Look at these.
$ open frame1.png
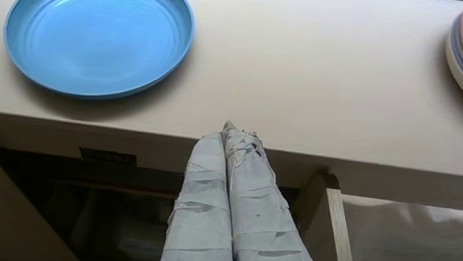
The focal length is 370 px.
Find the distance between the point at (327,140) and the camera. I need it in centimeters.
38.7cm
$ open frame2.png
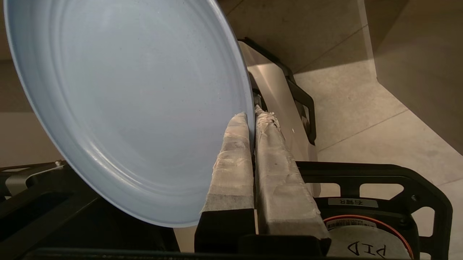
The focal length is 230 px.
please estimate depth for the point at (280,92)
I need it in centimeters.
70.8cm
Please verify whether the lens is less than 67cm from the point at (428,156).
nope
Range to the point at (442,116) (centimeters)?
36.1cm
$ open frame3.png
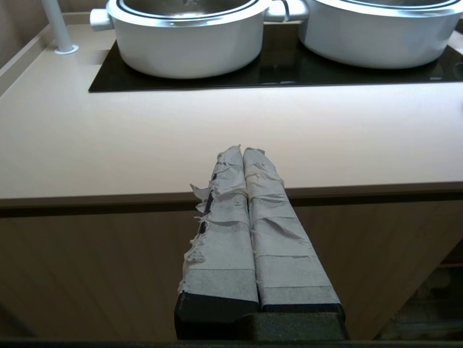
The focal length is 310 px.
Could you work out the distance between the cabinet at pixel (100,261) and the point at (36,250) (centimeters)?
9.7cm
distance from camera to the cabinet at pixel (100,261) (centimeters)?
49.6cm
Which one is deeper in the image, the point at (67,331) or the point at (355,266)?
the point at (67,331)
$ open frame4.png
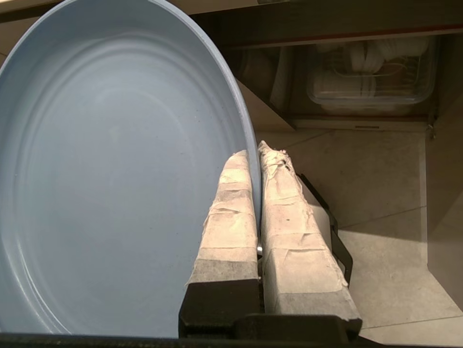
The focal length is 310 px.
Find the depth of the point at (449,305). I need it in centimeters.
94.1cm
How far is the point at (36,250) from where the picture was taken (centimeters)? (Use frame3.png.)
47.2cm
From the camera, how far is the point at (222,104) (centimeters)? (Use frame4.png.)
15.5cm
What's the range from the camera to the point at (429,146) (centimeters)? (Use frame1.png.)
40.2cm
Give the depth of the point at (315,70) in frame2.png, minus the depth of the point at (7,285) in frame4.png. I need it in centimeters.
67.7cm
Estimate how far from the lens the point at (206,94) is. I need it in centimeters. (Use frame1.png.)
39.6cm
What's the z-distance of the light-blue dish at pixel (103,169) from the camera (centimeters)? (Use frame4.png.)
19.3cm
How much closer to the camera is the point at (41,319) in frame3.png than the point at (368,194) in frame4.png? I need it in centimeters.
40.7cm
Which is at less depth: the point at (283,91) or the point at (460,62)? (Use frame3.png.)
the point at (283,91)
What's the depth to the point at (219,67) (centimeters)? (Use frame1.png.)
41.9cm
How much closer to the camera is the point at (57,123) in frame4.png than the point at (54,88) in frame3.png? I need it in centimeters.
40.7cm
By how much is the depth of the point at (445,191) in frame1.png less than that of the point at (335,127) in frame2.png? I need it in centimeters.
52.1cm
